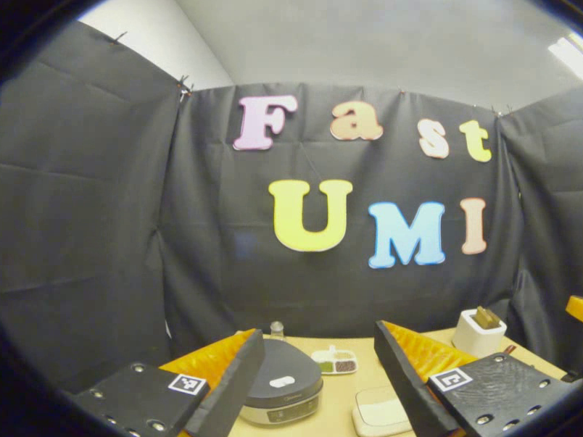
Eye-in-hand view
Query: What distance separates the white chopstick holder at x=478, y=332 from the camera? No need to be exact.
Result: 51 cm, roughly.
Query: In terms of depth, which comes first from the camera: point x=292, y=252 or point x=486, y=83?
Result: The closer one is point x=292, y=252.
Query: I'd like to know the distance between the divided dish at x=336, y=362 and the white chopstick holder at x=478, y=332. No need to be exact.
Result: Best guess: 55 cm.
